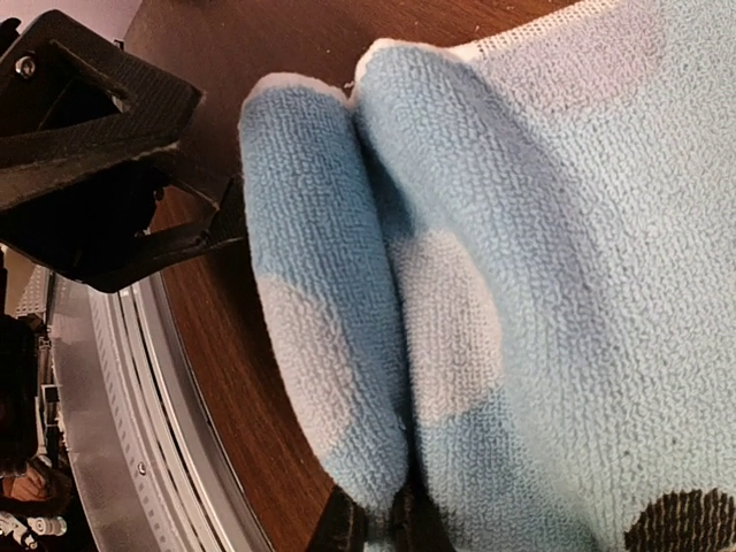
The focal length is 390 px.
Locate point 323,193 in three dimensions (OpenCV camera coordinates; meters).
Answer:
(-0.011, -0.017, 0.081)

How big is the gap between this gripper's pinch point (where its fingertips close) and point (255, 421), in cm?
7.6

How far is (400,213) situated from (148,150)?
0.194 ft

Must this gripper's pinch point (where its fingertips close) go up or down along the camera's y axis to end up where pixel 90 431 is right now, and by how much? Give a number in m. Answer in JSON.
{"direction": "down", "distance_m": 0.128}

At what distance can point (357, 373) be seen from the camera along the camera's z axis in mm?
75

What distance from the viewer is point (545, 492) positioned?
0.070 meters

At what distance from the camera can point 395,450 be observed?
2.89 inches

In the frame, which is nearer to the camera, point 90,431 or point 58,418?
point 90,431

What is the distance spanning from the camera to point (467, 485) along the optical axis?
0.249 ft

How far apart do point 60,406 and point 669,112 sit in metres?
0.805

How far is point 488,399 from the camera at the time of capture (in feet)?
0.256

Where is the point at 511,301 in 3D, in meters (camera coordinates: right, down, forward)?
(0.026, 0.005, 0.071)

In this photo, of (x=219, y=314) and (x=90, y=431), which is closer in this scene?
(x=219, y=314)

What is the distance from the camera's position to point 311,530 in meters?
0.127

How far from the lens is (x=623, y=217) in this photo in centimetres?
6.8

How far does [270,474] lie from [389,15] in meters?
0.184

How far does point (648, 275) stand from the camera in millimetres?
65

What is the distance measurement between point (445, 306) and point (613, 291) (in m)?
0.036

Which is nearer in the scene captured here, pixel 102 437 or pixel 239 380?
pixel 239 380

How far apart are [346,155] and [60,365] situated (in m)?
0.671

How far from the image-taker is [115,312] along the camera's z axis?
0.890 feet

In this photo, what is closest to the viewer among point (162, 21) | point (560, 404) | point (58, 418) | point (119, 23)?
point (560, 404)

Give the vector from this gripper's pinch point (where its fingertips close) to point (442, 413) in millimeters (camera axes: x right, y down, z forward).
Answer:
(13, -25, -13)

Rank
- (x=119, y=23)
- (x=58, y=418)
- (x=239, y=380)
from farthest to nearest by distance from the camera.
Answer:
(x=58, y=418) → (x=119, y=23) → (x=239, y=380)

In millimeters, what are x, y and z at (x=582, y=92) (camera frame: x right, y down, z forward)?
(47, -40, 72)

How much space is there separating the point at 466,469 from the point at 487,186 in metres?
0.060

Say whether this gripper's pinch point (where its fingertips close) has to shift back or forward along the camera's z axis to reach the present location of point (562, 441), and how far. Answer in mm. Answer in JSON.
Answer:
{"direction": "back", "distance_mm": 26}
